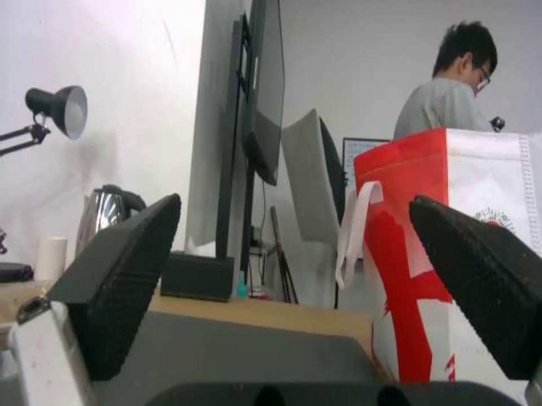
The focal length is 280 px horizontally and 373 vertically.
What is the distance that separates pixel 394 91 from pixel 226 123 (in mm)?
2596

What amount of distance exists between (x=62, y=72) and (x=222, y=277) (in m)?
0.850

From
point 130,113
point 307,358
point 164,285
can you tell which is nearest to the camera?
point 307,358

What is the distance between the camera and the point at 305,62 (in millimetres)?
3225

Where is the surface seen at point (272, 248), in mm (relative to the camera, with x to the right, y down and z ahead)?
(-15, 348, 2728)

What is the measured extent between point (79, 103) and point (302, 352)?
2.750 feet

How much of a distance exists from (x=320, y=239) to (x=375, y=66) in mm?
1921

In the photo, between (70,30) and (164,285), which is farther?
(70,30)

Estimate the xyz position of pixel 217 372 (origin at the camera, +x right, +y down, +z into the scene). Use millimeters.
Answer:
(-88, 197, 421)

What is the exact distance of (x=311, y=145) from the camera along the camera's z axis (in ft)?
5.893

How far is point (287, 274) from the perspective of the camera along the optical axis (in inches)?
107.41

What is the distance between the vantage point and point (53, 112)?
0.771 meters

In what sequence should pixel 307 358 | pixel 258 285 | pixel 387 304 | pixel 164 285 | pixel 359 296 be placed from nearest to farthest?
pixel 387 304, pixel 307 358, pixel 164 285, pixel 258 285, pixel 359 296

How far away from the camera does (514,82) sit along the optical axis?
2892 mm

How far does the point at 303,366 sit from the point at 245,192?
1136 mm

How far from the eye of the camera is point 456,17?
119.03 inches

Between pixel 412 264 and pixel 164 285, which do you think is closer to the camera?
pixel 412 264

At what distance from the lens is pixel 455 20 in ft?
9.886

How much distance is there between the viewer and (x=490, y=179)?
32.2 cm

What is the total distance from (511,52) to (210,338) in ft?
12.563

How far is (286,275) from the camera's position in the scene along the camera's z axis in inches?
108.72

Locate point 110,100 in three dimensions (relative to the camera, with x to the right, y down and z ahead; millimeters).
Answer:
(-594, -278, 985)
